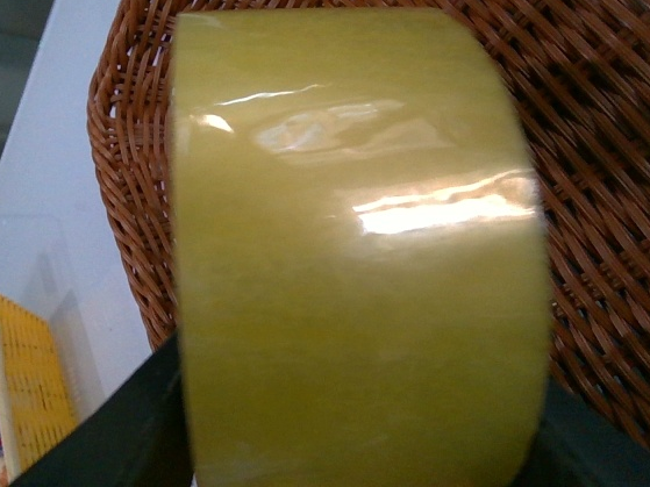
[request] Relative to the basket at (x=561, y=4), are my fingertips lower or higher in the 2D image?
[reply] lower
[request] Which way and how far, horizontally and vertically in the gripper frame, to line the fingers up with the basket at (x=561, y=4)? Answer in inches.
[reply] 2.6 inches to the right, 2.2 inches up
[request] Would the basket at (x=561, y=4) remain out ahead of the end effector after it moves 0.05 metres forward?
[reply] yes
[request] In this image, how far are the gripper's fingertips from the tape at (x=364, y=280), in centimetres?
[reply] about 3.9 centimetres
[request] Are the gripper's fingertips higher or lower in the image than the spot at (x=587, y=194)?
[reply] lower
